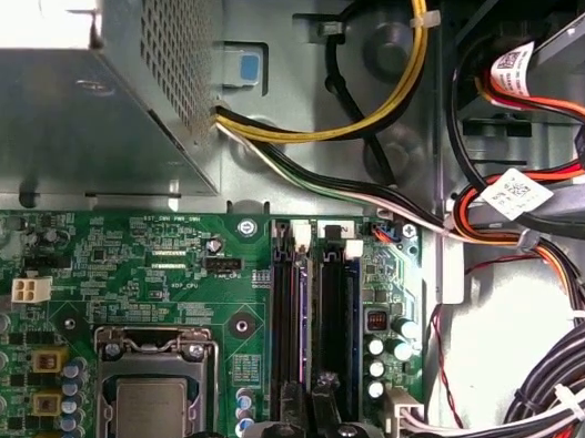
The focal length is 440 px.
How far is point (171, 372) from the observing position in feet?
0.605

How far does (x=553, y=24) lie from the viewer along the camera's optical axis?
0.461 feet

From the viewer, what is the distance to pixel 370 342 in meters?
0.185

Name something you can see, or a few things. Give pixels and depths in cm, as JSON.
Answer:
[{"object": "green motherboard", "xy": [150, 258], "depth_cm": 19.3}, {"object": "processor socket", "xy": [150, 407], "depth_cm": 18.2}, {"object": "small capacitors", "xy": [376, 367], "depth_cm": 18.3}]

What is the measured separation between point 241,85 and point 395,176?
86 millimetres

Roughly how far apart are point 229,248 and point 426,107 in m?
0.117

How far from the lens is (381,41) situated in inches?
8.56

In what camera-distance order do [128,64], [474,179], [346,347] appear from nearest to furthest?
[128,64] < [474,179] < [346,347]

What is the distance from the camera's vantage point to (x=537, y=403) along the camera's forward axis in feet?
0.499

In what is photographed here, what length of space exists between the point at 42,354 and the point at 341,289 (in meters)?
0.129

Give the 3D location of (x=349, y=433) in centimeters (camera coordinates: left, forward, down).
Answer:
(-1.3, 10.0, 4.9)

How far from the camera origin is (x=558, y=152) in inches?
8.37

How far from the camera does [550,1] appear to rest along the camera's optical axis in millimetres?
142

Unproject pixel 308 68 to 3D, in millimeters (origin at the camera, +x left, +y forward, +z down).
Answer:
(-7, 215, -73)

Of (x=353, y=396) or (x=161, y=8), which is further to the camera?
(x=353, y=396)

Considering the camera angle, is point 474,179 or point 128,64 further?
point 474,179

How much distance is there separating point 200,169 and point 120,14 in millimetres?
82

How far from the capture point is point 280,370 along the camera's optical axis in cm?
18.7
